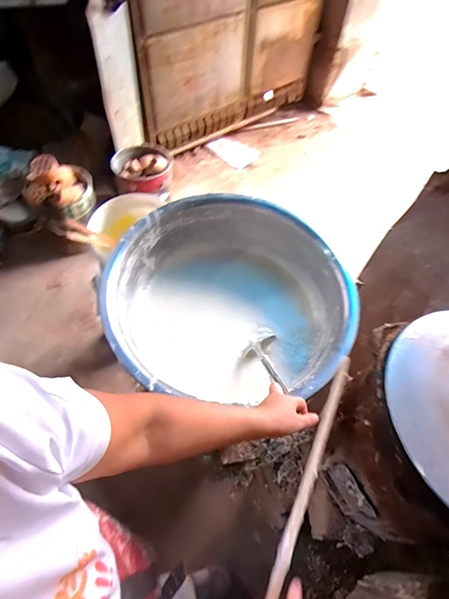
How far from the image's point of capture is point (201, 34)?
5.853ft

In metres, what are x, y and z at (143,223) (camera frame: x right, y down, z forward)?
(-0.199, -0.185, 0.840)

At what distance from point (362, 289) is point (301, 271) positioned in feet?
1.269

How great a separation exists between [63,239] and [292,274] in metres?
1.457

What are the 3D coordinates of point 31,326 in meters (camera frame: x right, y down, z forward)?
(-0.956, 0.133, 1.699)

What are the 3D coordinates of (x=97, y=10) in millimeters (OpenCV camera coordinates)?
(-473, -1074, 1276)

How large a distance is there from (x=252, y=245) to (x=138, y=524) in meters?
1.029

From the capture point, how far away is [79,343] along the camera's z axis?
1.646 meters

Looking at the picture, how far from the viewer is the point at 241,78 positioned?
2181 millimetres

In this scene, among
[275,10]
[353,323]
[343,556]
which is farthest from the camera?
[275,10]

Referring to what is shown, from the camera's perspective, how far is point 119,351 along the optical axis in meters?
0.674

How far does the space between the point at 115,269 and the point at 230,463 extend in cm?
86.3

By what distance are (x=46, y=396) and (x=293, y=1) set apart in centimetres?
265.4

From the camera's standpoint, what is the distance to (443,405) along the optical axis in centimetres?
54.0

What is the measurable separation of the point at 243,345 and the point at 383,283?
21.89 inches

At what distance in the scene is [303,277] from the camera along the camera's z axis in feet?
2.888

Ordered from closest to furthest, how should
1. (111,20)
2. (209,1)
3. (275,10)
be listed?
1. (111,20)
2. (209,1)
3. (275,10)

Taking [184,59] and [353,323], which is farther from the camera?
[184,59]

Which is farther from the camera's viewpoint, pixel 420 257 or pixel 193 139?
pixel 193 139

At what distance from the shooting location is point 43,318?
5.615ft

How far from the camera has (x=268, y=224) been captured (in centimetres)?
92.1

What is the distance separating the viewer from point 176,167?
2327 mm

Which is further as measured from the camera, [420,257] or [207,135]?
[207,135]
